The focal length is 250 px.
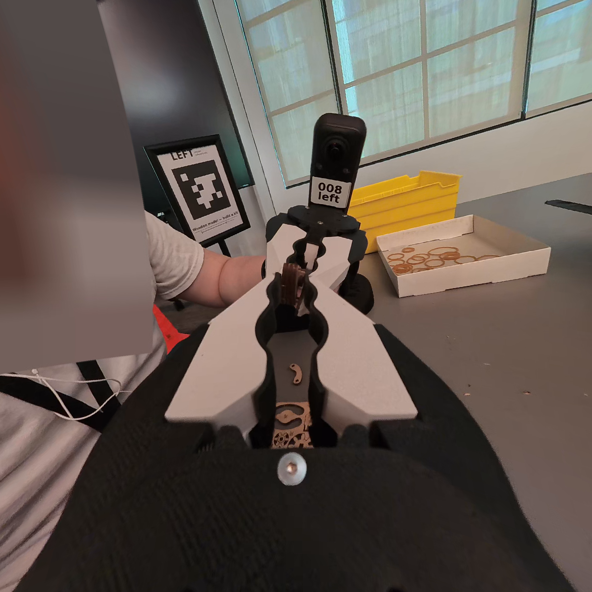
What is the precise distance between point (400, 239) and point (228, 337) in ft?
1.53

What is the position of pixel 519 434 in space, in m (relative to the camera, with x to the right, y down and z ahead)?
(0.147, 0.091, 0.163)

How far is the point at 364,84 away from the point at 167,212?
7.226 feet

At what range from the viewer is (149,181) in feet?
4.54

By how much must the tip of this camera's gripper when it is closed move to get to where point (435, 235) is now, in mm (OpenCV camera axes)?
(262, -100, 311)

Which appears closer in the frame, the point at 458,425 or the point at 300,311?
the point at 458,425

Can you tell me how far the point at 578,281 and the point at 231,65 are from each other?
3127 mm

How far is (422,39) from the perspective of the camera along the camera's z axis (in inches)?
83.52

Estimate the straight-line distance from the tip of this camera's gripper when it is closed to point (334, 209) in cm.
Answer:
14.6

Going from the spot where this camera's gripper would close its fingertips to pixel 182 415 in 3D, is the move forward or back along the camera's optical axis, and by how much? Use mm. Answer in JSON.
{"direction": "back", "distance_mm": 89}

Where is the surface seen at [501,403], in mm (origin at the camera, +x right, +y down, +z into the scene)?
(152, 80, 184)

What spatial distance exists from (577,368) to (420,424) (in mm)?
227

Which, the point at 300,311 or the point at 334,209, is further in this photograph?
the point at 334,209

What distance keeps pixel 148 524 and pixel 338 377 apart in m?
0.05

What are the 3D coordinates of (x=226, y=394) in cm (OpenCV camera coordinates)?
(-1.9, 2.7, 6.9)

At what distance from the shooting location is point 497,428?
0.559ft

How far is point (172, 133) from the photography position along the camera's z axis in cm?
127.5

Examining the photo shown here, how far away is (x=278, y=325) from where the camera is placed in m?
0.34

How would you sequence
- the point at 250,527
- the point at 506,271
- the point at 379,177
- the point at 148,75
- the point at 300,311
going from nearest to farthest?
the point at 250,527
the point at 300,311
the point at 506,271
the point at 148,75
the point at 379,177

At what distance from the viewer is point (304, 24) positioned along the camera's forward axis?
2.19 metres

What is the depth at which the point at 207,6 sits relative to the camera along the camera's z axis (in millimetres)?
2160

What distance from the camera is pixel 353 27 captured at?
215.6 cm

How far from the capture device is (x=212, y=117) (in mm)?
1227

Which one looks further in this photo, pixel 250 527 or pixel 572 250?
pixel 572 250

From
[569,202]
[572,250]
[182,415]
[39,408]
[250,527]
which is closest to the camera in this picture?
[250,527]

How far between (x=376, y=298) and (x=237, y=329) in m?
0.30

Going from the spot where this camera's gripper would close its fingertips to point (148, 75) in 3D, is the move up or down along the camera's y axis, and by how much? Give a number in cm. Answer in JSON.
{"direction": "up", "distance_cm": 102.4}
